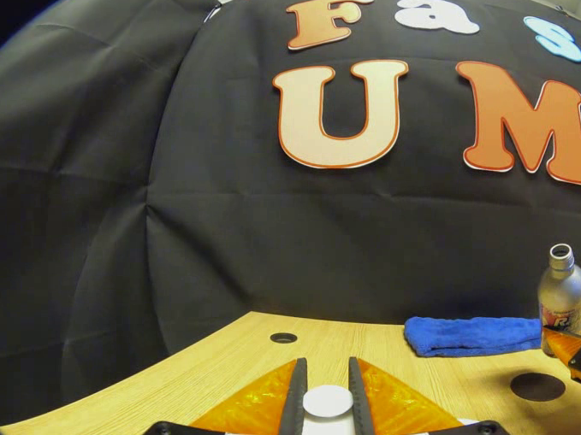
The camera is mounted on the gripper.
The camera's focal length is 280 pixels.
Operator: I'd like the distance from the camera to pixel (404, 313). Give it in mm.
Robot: 576
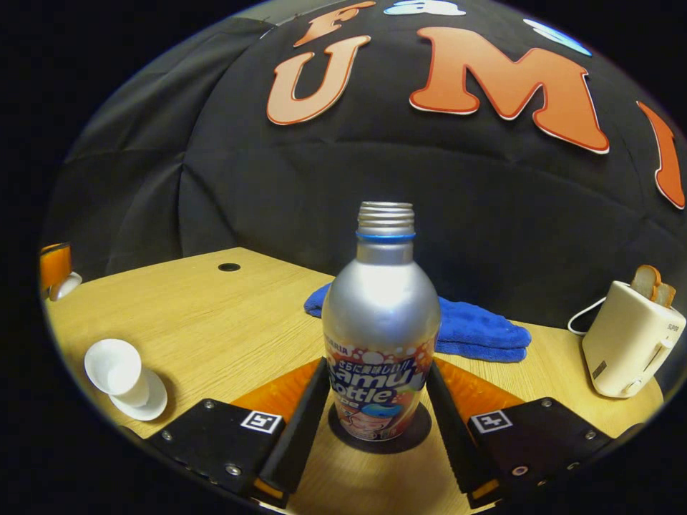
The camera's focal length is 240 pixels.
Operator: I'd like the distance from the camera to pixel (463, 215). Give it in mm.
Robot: 338
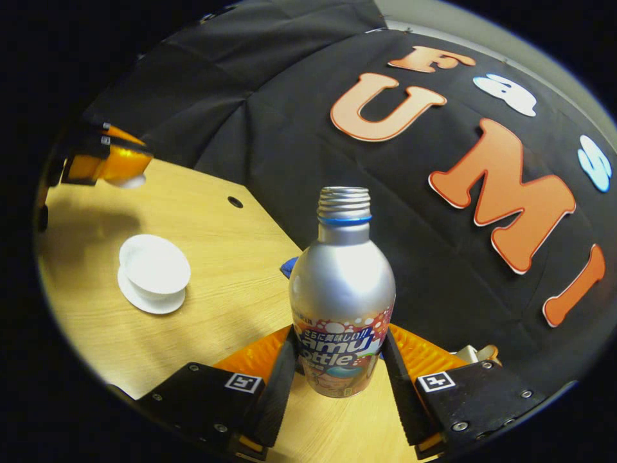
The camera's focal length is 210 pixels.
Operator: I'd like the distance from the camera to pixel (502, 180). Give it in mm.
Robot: 317
